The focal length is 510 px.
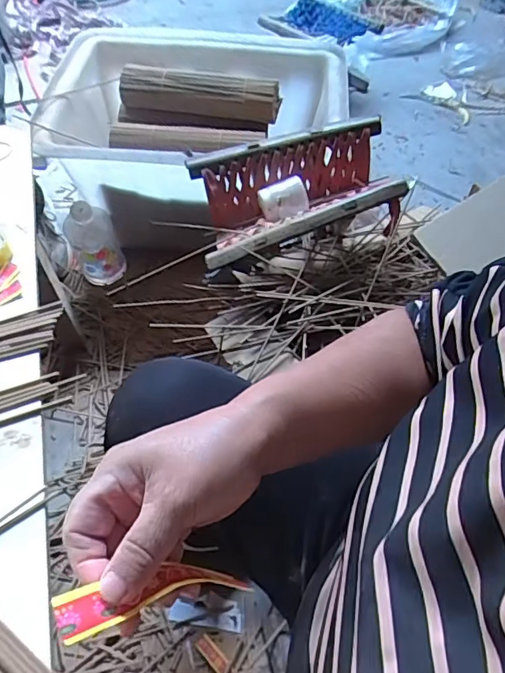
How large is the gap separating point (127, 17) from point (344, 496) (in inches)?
79.05

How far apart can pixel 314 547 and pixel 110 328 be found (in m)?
0.719

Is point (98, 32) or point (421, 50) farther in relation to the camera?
point (421, 50)

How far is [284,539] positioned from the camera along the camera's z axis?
1.499ft

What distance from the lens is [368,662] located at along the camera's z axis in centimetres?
22.1

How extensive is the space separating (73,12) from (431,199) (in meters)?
1.388

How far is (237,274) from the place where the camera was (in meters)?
0.777

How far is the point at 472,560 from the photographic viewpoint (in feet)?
0.697

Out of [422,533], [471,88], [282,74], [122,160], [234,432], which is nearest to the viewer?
[422,533]

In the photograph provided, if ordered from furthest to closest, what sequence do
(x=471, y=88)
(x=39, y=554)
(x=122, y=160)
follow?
(x=471, y=88) → (x=122, y=160) → (x=39, y=554)

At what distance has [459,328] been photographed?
1.062 feet

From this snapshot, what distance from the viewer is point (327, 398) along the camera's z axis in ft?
1.037

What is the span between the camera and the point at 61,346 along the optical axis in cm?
99.3

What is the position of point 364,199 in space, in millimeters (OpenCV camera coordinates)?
(161, -197, 741)

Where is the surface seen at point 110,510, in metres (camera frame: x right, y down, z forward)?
(-0.071, 0.087, 0.258)

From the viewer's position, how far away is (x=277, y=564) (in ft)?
1.495

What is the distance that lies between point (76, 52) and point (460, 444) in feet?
3.939

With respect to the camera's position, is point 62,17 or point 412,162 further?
point 62,17

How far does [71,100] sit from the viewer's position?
102.0 cm

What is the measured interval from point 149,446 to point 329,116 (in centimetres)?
92.7

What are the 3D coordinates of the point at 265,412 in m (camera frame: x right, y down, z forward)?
(0.007, 0.042, 0.287)

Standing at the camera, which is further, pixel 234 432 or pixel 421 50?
pixel 421 50

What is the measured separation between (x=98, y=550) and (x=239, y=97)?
0.980 metres
